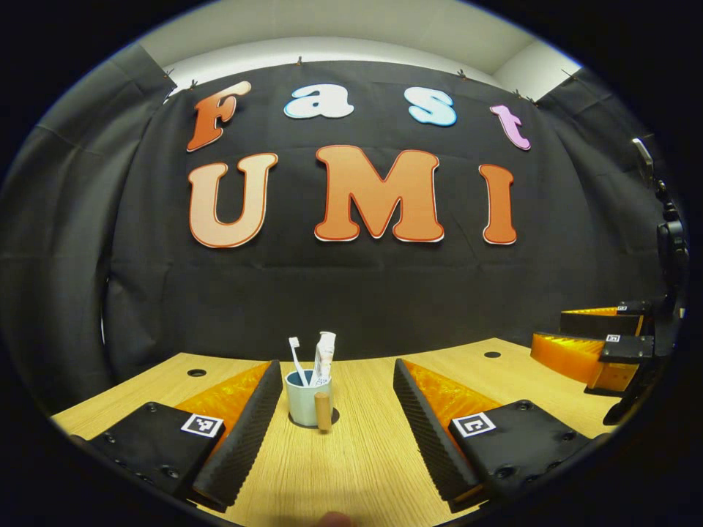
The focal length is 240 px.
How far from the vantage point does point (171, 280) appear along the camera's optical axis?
0.58m

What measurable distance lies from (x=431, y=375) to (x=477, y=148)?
89.3 centimetres

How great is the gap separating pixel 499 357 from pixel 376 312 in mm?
441

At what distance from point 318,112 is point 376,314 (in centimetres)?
78.0

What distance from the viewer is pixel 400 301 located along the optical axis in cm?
68.4

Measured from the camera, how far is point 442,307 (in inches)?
27.63

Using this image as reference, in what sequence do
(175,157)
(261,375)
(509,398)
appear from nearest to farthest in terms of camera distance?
1. (261,375)
2. (509,398)
3. (175,157)

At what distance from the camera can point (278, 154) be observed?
0.62 metres

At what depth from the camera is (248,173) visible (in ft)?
2.01

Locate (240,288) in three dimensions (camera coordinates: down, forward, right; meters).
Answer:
(0.080, 0.620, -0.320)

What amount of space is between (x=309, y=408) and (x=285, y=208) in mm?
566

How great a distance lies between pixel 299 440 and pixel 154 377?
0.44m

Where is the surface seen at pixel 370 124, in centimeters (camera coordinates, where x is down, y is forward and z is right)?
(-52.1, 64.9, 6.9)

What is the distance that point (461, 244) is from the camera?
0.69m

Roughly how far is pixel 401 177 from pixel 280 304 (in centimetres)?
55.3

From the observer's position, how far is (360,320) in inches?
26.57

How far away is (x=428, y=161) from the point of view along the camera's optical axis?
654 mm

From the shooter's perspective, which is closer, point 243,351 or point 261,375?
point 261,375

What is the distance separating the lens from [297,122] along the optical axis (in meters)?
0.62

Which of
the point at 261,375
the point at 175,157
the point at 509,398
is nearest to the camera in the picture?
the point at 261,375

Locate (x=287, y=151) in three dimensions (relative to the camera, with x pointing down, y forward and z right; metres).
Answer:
(-0.394, 0.624, -0.191)
